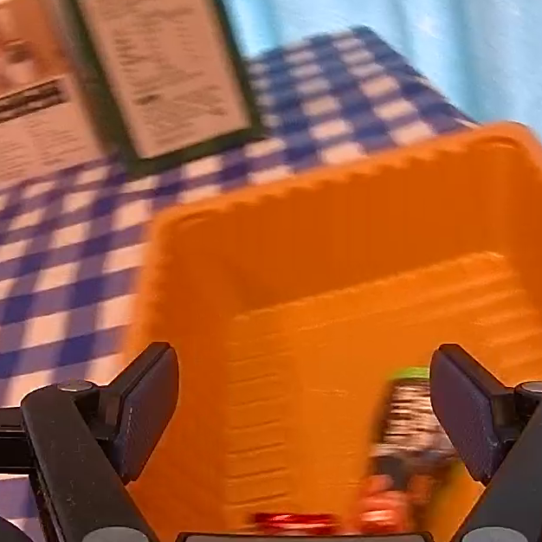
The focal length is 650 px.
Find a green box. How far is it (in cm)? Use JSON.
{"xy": [168, 77], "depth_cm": 51.9}
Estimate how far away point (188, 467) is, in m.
0.252
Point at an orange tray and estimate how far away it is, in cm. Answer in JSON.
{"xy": [293, 292], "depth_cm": 36.6}
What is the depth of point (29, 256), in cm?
48.5
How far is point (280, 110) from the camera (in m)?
0.604
